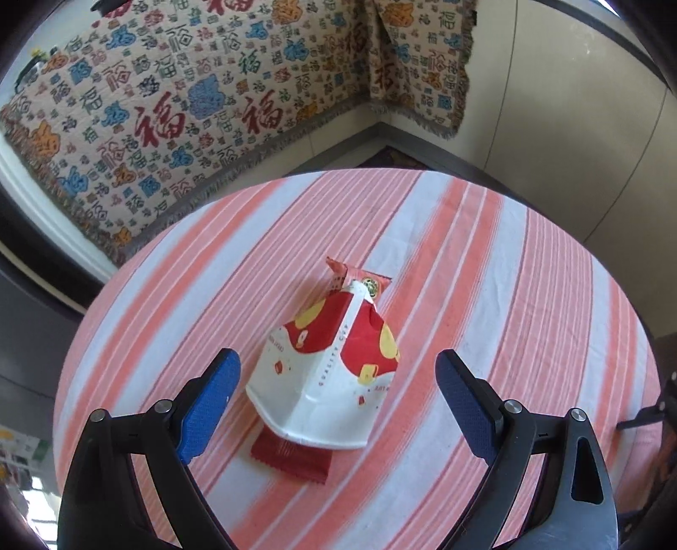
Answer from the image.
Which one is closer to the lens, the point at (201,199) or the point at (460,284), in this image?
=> The point at (460,284).
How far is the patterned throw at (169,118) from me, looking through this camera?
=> About 375 mm.
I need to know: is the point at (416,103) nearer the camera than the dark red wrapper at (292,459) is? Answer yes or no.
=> No.
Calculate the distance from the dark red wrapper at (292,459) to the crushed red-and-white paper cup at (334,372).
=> About 60 mm.
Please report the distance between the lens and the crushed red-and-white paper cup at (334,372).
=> About 110 mm.
